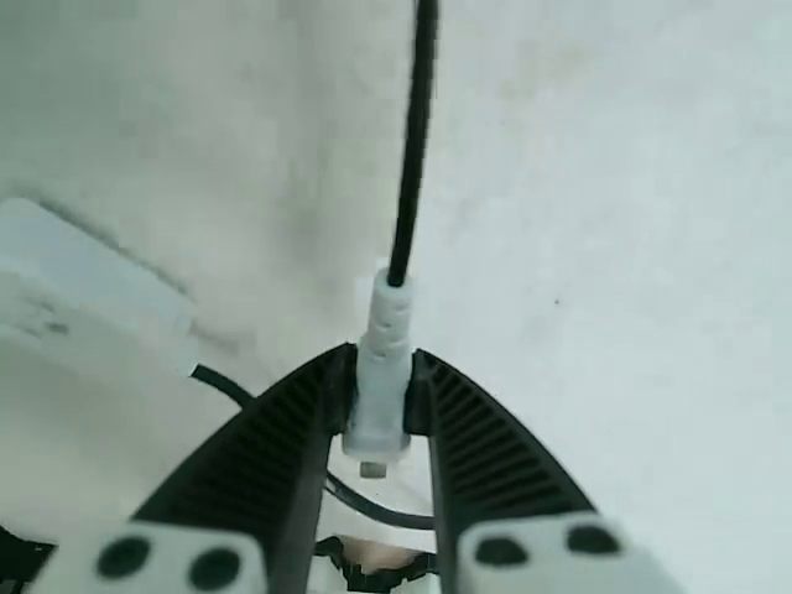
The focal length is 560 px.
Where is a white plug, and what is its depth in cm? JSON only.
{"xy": [375, 438], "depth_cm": 12.6}
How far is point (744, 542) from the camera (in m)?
0.232
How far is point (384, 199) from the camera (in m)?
0.125
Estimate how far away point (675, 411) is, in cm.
17.4
